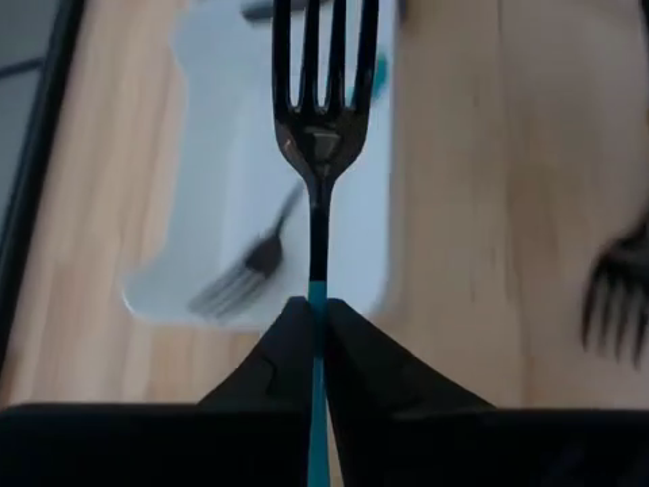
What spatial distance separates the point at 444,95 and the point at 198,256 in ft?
0.61

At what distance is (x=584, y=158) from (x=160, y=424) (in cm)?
26.2

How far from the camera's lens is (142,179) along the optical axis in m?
0.34

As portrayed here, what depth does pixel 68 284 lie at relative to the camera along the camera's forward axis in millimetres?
341

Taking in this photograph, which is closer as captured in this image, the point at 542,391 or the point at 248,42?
the point at 542,391

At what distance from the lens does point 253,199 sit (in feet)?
0.98

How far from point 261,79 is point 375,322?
0.18m

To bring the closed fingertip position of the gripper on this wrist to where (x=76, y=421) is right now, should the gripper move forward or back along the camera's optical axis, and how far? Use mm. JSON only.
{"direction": "back", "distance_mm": 78}

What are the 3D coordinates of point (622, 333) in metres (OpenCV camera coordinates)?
(0.137, 0.042, 0.214)

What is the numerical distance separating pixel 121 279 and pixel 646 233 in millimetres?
328

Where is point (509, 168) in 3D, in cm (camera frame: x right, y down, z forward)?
(10.1, -4.1, 25.2)

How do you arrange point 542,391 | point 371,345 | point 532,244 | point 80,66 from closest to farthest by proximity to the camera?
point 371,345, point 542,391, point 532,244, point 80,66

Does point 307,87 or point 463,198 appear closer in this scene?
point 307,87

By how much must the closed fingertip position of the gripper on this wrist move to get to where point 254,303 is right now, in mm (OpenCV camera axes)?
(-39, 13, 131)

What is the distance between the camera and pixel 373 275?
0.850ft

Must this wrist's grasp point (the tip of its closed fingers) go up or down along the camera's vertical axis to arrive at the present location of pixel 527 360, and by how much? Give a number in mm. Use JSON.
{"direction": "down", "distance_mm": 37}

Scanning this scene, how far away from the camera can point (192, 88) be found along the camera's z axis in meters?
0.28

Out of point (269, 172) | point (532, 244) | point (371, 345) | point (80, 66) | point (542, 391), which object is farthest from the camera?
point (80, 66)

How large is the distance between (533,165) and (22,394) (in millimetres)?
399

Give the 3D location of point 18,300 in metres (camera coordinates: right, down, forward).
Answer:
(-0.267, 0.050, 0.356)

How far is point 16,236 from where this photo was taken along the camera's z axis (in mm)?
364

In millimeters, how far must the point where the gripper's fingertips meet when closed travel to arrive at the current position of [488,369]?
150

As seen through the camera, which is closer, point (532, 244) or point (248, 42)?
point (532, 244)

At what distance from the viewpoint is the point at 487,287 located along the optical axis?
0.24 meters

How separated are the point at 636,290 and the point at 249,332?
205 millimetres

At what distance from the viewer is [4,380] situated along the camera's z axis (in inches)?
13.23

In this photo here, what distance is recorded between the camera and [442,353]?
0.775ft
